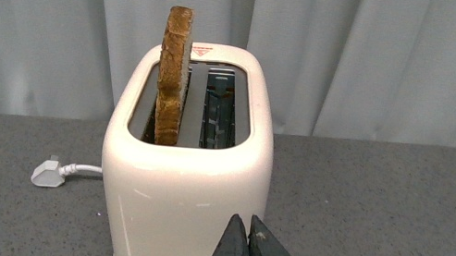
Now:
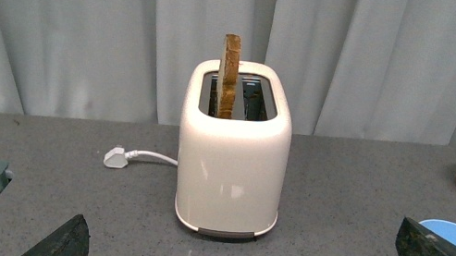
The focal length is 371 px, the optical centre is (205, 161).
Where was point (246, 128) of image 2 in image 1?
[199, 160]
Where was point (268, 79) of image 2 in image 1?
[245, 72]
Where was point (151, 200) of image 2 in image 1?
[87, 236]
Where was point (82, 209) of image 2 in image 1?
out of view
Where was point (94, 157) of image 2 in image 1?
[24, 171]
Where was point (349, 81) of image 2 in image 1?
[359, 70]
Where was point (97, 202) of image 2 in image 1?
[13, 241]
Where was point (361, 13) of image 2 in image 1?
out of view
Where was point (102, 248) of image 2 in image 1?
out of view
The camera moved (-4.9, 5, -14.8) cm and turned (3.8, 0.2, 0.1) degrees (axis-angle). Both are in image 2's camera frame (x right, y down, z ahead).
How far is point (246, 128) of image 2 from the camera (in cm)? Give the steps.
In image 1: (199, 160)
Lens distortion: small
With the camera's turn undone = (199, 160) rotated by (-3.8, -0.2, -0.1) degrees = (198, 185)
Disparity in y = 185 − 128 = 57 px
Pixels from centre = 185 − 161 = 24 px
Depth = (focal length × move down − pixels from centre × move ahead) ÷ disparity = (371 × 5 − 24 × (-14.8)) ÷ 57 = (1855 − (-355.2)) ÷ 57 = 2210.2 ÷ 57 = 38.8 cm
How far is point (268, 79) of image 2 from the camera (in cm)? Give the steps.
In image 1: (245, 72)
Lens distortion: small
With the camera's turn undone = (245, 72) rotated by (-3.8, -0.2, -0.1) degrees = (243, 98)
Disparity in x = 243 − 268 = -25 px
Pixels from centre = 243 − 205 = 38 px
Depth = (focal length × move right − pixels from centre × move ahead) ÷ disparity = (371 × (-4.9) − 38 × (-14.8)) ÷ (-25) = (-1817.9 − (-562.4)) ÷ (-25) = -1255.5 ÷ (-25) = 50.2 cm
